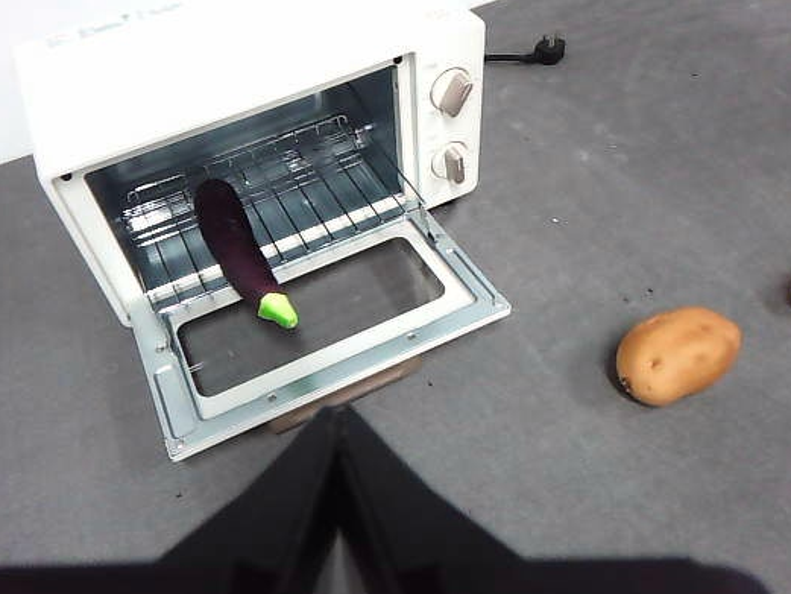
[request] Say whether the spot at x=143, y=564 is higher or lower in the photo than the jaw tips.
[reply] lower
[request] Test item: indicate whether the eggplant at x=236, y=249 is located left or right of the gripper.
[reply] left
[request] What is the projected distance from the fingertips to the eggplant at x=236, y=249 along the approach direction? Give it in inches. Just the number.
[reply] 16.0
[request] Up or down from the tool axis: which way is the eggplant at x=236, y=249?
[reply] down
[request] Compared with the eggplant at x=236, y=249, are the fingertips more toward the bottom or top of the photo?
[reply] bottom
